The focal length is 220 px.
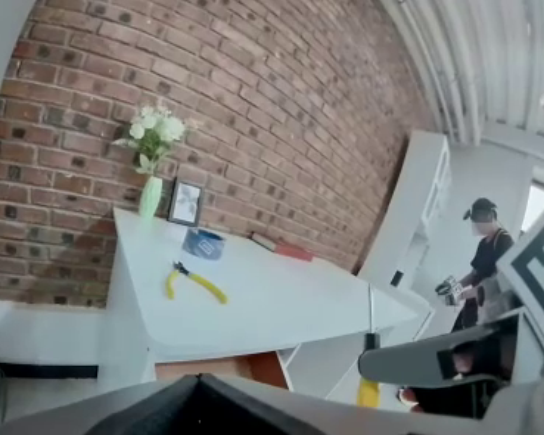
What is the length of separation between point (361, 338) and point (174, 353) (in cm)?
84.4

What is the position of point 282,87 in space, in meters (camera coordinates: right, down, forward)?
(0.064, -0.529, 0.919)

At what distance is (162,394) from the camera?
0.06 meters

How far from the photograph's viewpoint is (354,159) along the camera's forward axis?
1405 millimetres

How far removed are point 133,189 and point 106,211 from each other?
0.11 m

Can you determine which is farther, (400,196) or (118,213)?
(400,196)

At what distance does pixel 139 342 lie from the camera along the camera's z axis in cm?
23.3

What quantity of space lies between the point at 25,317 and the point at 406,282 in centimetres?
258.1

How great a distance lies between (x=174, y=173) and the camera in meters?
0.70

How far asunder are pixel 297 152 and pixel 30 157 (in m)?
1.00

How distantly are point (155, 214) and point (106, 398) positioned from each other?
0.71 m

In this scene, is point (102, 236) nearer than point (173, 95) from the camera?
Yes

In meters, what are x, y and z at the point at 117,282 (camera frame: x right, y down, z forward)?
(-0.372, 0.147, 0.436)

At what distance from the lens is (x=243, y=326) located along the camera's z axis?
247 millimetres

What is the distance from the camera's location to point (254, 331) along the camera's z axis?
24.6cm

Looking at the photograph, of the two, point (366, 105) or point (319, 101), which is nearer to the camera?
point (319, 101)

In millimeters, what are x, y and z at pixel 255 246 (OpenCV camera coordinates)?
(-58, 109, 842)

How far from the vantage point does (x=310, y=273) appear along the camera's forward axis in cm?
77.4

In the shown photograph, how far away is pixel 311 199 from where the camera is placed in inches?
48.01

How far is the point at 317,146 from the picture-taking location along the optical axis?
3.761ft

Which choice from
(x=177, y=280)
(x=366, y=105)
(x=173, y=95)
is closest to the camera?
(x=177, y=280)

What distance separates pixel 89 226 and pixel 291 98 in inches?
36.35

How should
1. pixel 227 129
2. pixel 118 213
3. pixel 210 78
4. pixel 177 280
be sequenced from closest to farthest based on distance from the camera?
1. pixel 177 280
2. pixel 118 213
3. pixel 210 78
4. pixel 227 129
